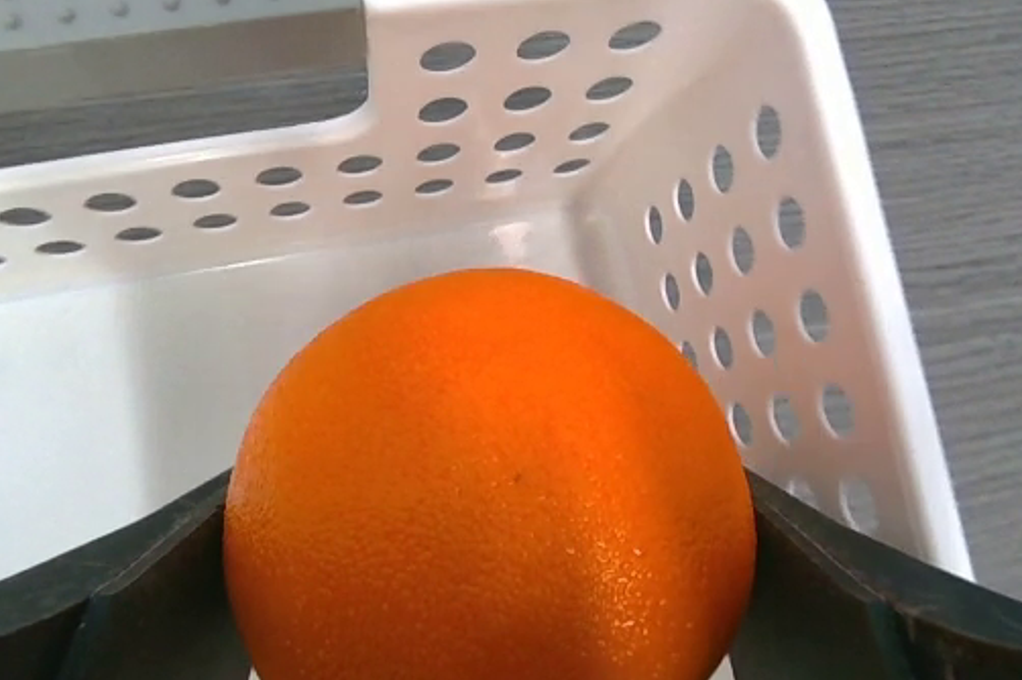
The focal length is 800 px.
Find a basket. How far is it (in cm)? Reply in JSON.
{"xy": [609, 104], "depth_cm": 14.7}
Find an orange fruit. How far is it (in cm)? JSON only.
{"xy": [487, 518], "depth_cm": 9.2}
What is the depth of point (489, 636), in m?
0.090
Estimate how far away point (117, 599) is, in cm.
8.7
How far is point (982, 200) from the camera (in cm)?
21.9
